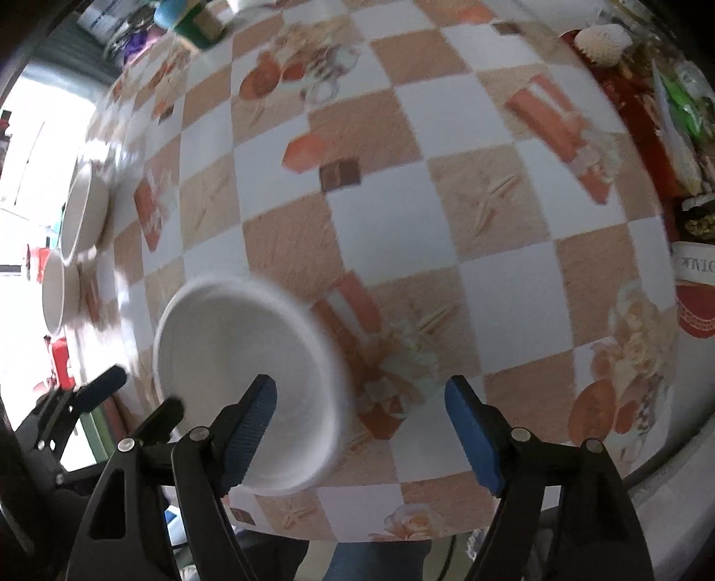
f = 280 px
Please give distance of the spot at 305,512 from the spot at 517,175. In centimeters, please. roughly 31.6 centimeters
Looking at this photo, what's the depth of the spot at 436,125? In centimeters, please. About 16.1 centimeters.
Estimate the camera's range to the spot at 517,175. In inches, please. Looks like 5.9 inches.
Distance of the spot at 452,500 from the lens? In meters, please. The depth is 0.170 meters.
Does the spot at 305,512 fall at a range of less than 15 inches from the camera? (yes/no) yes
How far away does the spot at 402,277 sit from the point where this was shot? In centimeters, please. About 17.3 centimeters from the camera.
